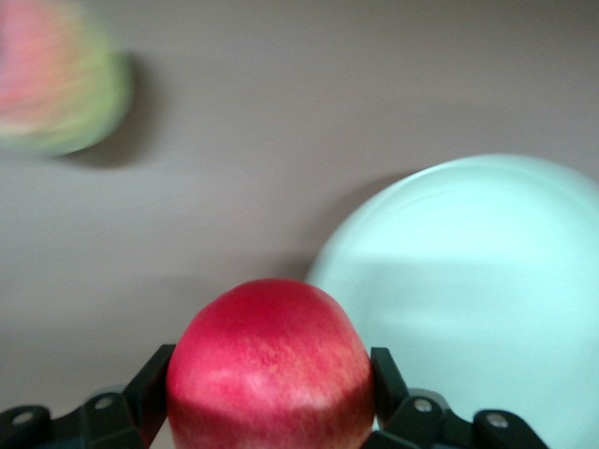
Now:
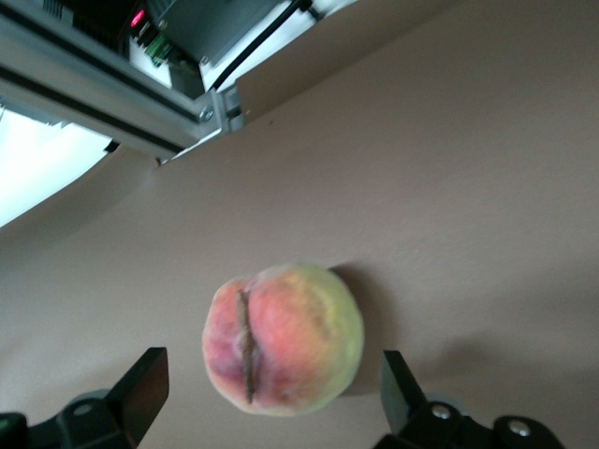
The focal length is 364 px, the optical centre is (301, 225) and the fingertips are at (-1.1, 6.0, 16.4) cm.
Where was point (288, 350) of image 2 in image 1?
[27, 64]
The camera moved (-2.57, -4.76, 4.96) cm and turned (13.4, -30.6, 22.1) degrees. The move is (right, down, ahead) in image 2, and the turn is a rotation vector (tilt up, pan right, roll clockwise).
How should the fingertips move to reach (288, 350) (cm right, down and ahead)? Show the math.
Match in image 1: (27, 64)
Lens distortion: small
With the camera's turn undone = (27, 64) rotated by (-13.4, 30.6, -22.1) degrees = (248, 233)
Disparity in y = 233 - 350 = -117 px
Pixels from centre = 233 - 225 = 8 px
Depth = (focal length * move down - pixels from centre * move ahead) / disparity = (364 * (-4.76) - 8 * 4.96) / (-117) = (-1732.64 - 39.68) / (-117) = -1772.32 / (-117) = 15.1 cm
Right of the camera = (x - centre x) * depth / focal length = (288 - 301) * 15.1 / 364 = -0.5 cm
Down from the camera = (y - centre y) * depth / focal length = (350 - 225) * 15.1 / 364 = 5.2 cm
Offset = (right, down, depth) - fingertips = (-0.5, 5.2, 15.1) - (-1.1, 6.0, 16.4) = (0.6, -0.8, -1.3) cm
Between the fingers? yes
